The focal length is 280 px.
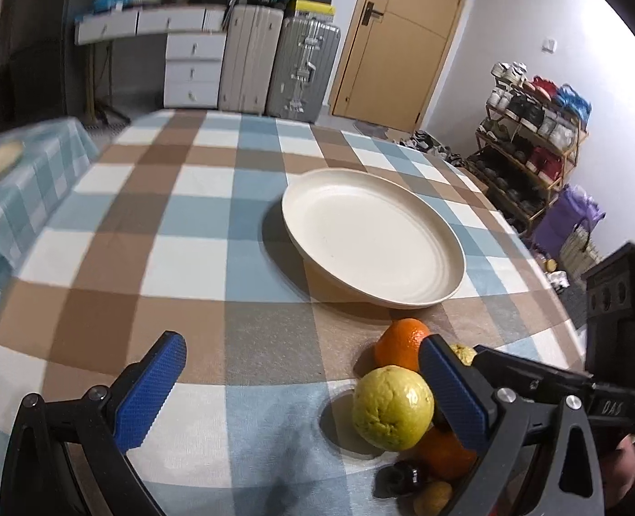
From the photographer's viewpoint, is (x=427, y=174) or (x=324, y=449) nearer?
(x=324, y=449)

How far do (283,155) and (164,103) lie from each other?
1.527 metres

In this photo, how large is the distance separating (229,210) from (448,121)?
2540 millimetres

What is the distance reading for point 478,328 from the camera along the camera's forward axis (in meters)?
0.240

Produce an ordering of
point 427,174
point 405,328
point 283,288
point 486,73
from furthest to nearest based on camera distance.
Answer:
point 486,73 > point 427,174 > point 283,288 > point 405,328

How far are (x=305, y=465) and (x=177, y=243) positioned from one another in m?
0.196

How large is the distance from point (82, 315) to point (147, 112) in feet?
6.285

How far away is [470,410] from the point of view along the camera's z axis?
0.225 feet

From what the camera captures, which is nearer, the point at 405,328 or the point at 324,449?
the point at 324,449

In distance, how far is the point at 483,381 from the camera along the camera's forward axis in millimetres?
77

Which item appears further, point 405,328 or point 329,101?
point 329,101

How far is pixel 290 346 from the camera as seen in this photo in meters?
0.183

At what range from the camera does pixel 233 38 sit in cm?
115.4

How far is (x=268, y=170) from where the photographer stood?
0.338m

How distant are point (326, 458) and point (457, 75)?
2.784m

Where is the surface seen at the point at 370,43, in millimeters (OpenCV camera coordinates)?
(454, -1717, 1728)

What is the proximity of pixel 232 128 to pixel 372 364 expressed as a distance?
0.409 meters

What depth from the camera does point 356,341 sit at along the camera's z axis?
0.199m

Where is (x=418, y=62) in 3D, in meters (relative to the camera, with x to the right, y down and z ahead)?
(0.925, -1.714, 1.904)

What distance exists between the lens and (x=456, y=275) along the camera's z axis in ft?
0.846

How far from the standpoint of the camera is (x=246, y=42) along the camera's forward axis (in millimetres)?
1193

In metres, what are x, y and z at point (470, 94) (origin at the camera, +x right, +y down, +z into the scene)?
(1.319, -1.365, 1.812)

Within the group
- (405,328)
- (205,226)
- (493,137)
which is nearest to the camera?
(405,328)
